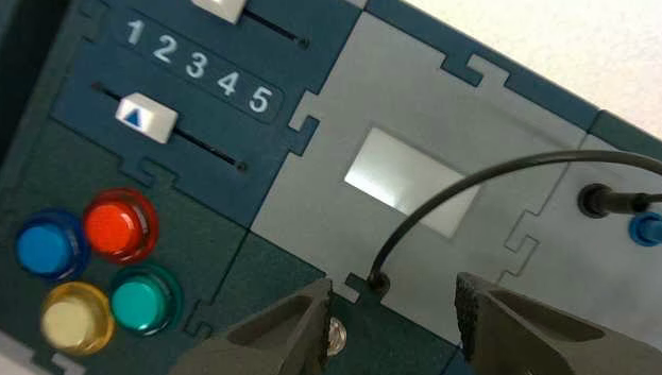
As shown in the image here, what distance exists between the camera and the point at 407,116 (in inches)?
7.07

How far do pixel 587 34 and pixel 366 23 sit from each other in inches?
5.82

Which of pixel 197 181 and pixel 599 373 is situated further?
pixel 197 181

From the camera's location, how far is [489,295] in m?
0.112

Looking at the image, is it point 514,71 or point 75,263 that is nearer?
point 514,71

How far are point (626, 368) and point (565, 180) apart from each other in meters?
0.112

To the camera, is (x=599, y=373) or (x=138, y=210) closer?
(x=599, y=373)

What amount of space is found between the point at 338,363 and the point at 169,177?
106 mm

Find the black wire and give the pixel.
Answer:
(474, 181)

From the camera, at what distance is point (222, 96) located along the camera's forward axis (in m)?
0.191

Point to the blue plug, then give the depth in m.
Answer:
(649, 227), 0.160 m

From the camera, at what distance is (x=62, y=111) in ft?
0.668

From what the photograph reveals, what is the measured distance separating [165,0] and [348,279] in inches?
5.37

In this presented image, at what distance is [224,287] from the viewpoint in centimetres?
19.5

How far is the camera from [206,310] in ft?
0.648

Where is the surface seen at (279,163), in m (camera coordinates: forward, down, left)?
(0.189, -0.010, 0.020)

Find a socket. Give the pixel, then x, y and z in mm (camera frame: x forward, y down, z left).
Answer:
(600, 200), at (161, 5, -101)

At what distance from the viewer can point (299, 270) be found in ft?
0.622

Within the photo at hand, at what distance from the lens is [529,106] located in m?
0.171

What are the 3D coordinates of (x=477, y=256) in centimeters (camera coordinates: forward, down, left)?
(17.7, 2.8, -5.9)
